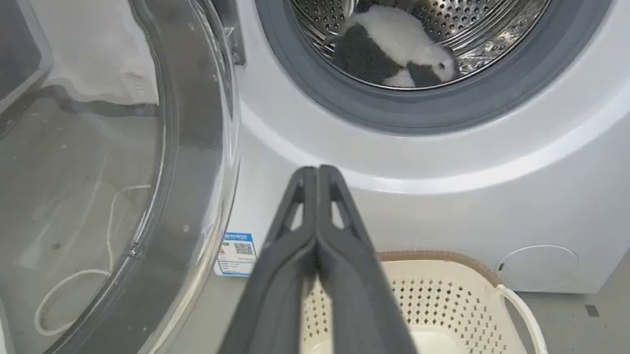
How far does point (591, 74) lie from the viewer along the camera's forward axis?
0.40 meters

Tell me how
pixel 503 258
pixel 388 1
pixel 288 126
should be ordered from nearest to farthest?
pixel 288 126, pixel 503 258, pixel 388 1

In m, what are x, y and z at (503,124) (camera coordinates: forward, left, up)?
(0.446, -0.215, 0.060)

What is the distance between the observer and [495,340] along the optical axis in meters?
0.50

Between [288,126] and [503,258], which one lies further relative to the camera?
[503,258]

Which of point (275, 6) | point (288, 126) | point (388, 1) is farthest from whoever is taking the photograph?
point (388, 1)

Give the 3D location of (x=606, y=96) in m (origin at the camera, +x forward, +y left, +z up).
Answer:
(0.406, -0.311, 0.085)

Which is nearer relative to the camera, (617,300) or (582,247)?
(582,247)

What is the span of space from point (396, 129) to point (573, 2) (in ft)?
0.71

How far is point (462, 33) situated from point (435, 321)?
47.9 cm

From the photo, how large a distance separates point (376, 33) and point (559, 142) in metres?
0.30

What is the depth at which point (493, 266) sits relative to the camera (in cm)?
58.3

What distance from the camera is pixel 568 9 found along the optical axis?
1.204 feet

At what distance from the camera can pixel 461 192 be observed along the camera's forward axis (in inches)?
19.51

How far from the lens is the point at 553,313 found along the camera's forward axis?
622mm

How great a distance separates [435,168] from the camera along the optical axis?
0.49 meters

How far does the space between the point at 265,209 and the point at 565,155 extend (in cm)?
37.7

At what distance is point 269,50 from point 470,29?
0.41 metres

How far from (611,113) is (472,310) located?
0.992 feet

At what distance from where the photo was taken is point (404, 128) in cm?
47.0

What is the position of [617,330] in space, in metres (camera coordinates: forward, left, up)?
(0.590, -0.458, -0.235)

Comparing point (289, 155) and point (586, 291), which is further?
point (586, 291)

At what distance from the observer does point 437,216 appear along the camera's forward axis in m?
0.53
